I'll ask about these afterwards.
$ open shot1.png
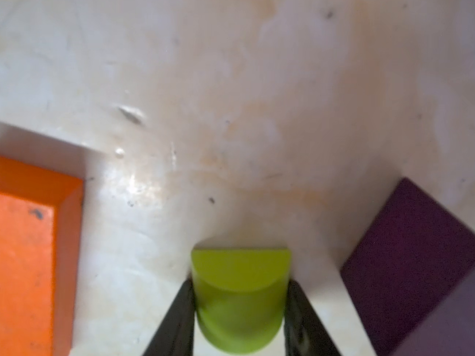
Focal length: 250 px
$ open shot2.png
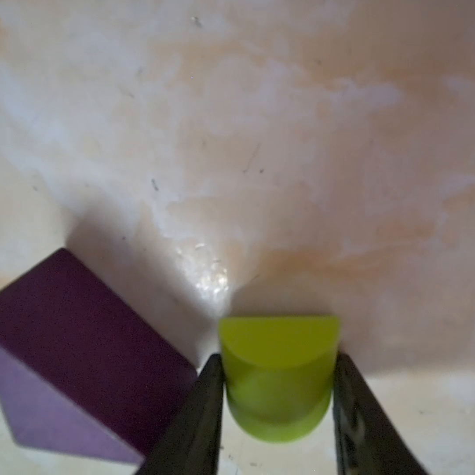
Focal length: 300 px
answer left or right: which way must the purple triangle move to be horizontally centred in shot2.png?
Right

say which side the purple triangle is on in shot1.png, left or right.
Right

